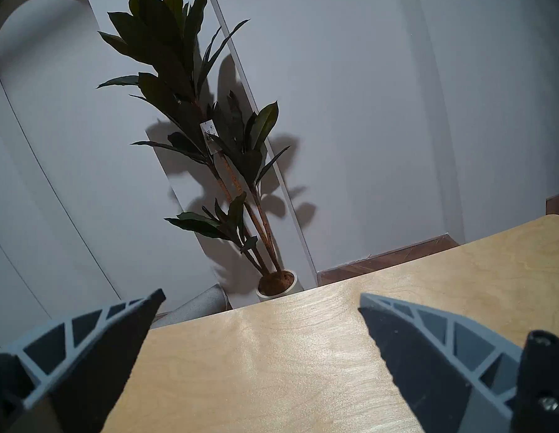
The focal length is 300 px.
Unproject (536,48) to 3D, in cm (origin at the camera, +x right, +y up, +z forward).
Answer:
(133.7, 85.8, 130.3)

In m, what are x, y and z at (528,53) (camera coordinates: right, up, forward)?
(1.121, 0.722, 1.149)

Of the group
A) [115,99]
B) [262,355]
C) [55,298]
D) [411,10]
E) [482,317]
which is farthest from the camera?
[55,298]

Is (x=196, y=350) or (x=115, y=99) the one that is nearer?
(x=196, y=350)

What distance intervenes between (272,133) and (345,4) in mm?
677

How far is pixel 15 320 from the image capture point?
4.902ft

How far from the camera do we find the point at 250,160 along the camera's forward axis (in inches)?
49.80

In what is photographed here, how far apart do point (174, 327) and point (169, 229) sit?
1.27 m

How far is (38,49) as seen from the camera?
1307 millimetres

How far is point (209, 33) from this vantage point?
3.790 ft

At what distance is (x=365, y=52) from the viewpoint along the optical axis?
1347mm

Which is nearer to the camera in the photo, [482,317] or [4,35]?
[482,317]

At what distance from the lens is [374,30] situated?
1.31 metres

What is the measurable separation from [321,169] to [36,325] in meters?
1.96

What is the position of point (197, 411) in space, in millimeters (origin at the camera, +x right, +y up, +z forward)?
(-100, -243, 350)

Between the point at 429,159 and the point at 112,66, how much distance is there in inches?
65.75

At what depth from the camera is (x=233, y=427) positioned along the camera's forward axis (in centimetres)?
31.9

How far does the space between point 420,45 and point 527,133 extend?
65.8 cm

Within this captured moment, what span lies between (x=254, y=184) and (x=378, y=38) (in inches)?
34.91

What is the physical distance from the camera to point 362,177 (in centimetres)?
158.9

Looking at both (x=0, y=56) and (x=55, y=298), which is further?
(x=55, y=298)

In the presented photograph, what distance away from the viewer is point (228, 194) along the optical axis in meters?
1.31

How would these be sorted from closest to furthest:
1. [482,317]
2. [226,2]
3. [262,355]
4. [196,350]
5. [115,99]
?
1. [482,317]
2. [262,355]
3. [196,350]
4. [226,2]
5. [115,99]
